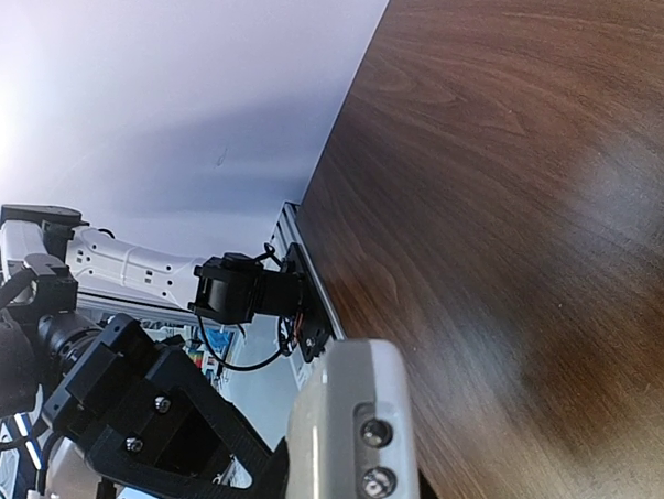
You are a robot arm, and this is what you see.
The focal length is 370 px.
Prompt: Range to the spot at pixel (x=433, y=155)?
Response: 33.3 cm

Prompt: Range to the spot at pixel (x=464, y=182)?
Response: 29.3 cm

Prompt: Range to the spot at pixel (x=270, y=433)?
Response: 55.9 cm

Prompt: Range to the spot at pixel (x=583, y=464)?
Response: 15.4 cm

